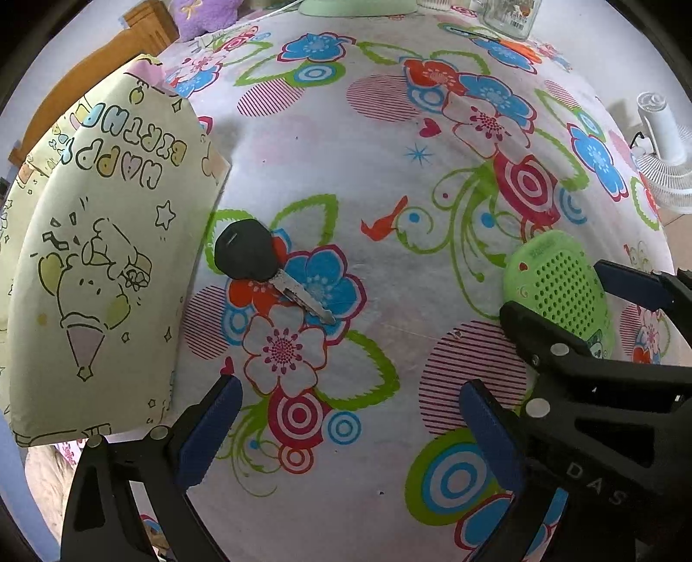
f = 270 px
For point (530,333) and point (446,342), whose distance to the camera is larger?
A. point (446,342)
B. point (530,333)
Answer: A
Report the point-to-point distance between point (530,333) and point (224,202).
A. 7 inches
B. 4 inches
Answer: A
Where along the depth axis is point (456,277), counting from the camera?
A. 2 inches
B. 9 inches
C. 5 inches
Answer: C
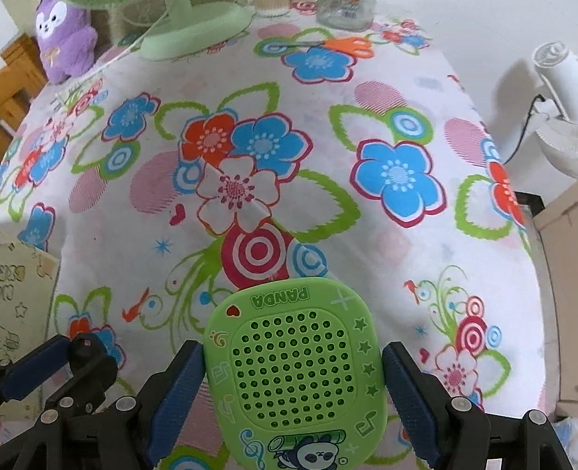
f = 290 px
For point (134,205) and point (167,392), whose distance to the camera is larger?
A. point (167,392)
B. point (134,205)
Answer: B
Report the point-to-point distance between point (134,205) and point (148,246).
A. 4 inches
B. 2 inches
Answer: B
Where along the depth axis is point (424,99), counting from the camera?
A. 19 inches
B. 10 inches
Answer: B
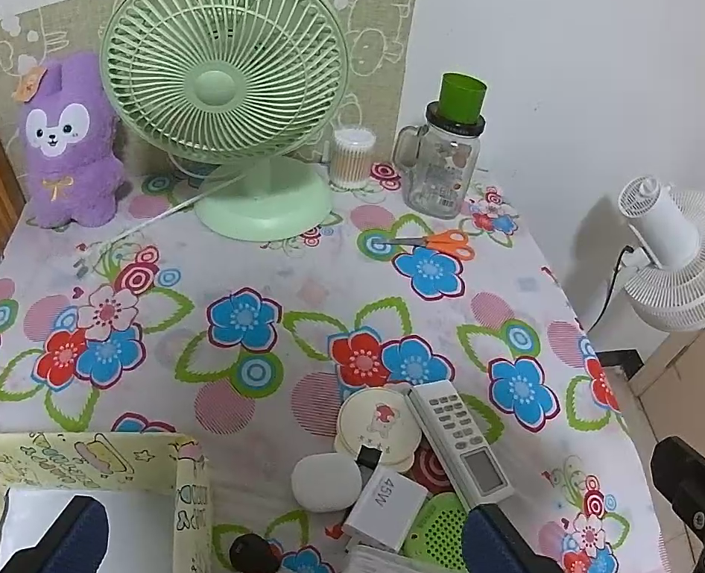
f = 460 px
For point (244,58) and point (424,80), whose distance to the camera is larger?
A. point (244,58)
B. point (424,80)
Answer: B
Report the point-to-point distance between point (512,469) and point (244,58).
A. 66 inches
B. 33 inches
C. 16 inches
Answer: C
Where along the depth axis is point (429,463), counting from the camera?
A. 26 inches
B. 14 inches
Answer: B
